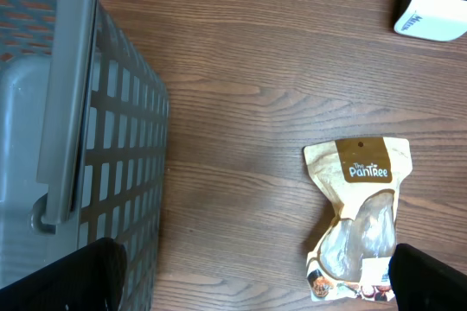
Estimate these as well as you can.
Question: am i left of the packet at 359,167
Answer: Yep.

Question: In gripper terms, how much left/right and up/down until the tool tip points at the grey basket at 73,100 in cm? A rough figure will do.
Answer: Left: 9 cm and up: 3 cm.

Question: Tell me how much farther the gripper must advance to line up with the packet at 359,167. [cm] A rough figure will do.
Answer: 26 cm.

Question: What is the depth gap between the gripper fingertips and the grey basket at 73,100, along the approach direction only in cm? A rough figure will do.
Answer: 7 cm.

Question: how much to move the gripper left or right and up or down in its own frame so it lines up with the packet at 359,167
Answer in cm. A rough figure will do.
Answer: Right: 14 cm and down: 11 cm.

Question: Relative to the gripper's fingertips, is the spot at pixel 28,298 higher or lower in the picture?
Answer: Lower.

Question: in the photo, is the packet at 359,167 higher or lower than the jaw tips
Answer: Higher.

